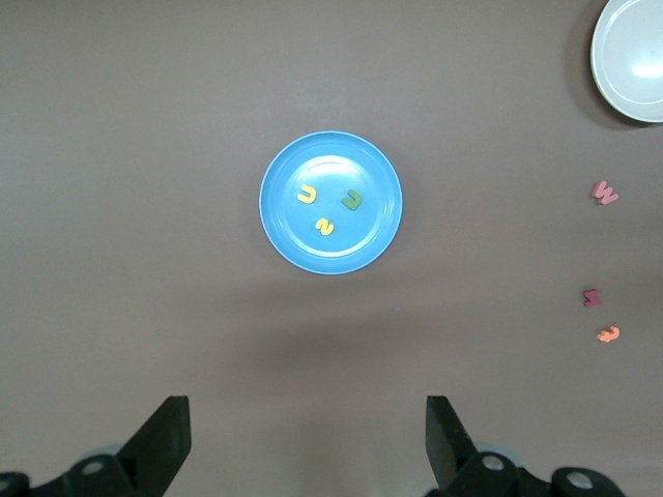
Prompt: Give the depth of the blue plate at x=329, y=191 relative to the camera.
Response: About 571mm.

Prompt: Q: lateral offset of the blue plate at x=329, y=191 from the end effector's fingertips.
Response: 3mm to the right.

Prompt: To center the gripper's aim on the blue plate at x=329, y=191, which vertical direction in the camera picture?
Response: Up.

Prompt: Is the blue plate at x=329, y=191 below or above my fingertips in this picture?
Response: Above.

